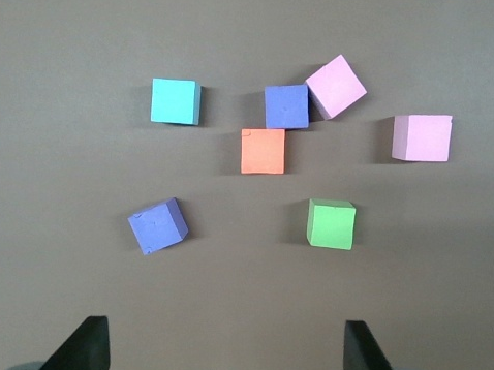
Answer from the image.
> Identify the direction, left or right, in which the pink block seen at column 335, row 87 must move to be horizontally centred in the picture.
Left.
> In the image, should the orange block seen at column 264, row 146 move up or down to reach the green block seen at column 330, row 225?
Down.
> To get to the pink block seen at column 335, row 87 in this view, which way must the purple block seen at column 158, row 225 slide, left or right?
Right.
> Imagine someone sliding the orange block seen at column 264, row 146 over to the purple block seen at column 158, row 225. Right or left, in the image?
Left.
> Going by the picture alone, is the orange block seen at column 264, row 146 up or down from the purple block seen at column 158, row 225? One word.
Up.
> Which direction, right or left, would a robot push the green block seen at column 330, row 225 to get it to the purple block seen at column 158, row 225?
Left.
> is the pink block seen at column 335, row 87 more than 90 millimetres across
No.
